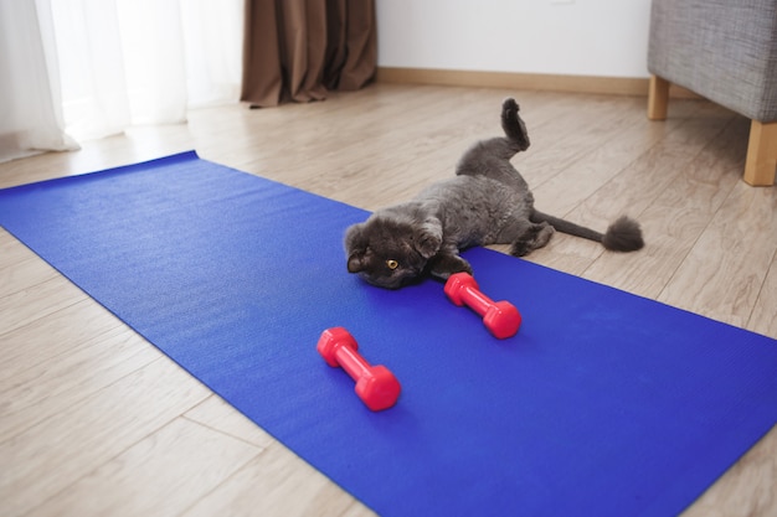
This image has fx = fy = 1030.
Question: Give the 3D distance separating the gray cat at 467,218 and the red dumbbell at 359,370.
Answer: Somewhere around 0.53 m.

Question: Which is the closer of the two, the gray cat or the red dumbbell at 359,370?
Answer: The red dumbbell, by the look of it.

